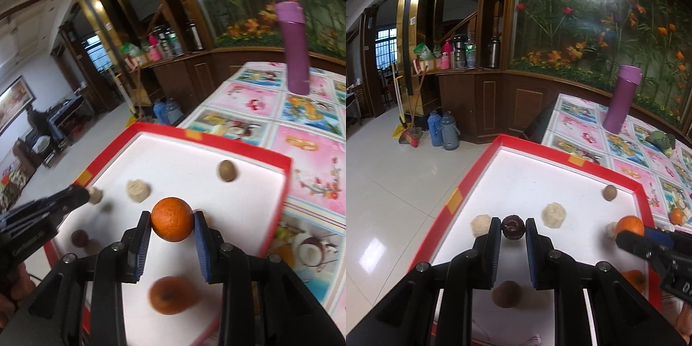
Q1. The small dark brown fruit at column 513, row 228: more than 0.05 metres from the lens or not? True or false?
A1. true

Q2. The red-rimmed white tray at column 472, row 184: more than 0.1 metres from the lens or not? True or false?
A2. true

Q3. The point at column 577, row 301: more than 0.021 metres from the lens or not? True or false?
A3. true

Q4. The point at column 498, row 305: more than 0.21 metres from the lens or not? True or false?
A4. false

Q5. The point at column 536, row 221: more than 0.4 metres from the lens or not? True or false?
A5. false

Q6. The point at column 630, row 222: more than 0.06 metres from the lens or not? True or false?
A6. true

Q7. The point at column 443, row 267 is how far from the camera?
A7. approx. 0.067 metres

Q8. For this image, determine the depth of the point at column 488, row 49.
A8. approx. 1.164 metres

